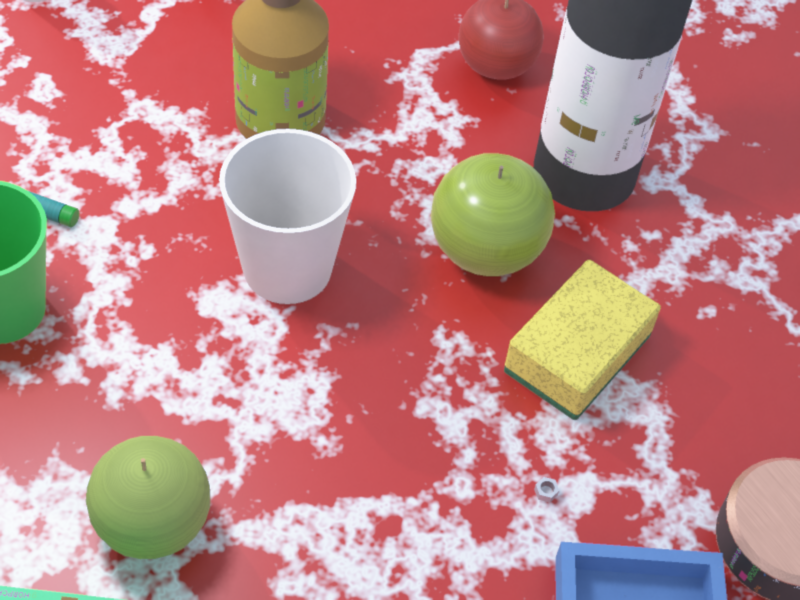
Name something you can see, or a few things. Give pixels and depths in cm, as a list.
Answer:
- sponge (581, 339): 91.0 cm
- cup (287, 198): 96.1 cm

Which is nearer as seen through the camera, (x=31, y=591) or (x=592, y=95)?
(x=31, y=591)

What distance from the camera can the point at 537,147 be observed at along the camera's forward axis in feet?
3.359

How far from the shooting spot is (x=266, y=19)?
3.123 feet

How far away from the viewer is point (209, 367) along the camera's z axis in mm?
921

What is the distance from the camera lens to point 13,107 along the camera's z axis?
104.1 centimetres

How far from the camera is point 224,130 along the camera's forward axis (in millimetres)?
1042

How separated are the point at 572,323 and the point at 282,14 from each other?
28.1cm

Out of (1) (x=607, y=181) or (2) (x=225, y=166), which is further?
(1) (x=607, y=181)

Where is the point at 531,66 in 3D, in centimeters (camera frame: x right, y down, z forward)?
(9.9, -17.6, 107.6)

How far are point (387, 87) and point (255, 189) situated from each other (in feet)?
0.597

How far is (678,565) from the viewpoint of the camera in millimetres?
841

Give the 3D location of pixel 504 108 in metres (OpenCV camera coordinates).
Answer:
(0.079, -0.144, 1.074)

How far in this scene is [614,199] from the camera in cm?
101.5

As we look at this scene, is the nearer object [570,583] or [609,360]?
[570,583]

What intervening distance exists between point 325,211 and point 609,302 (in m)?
0.197

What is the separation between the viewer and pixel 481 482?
885mm

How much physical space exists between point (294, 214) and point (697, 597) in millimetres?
363
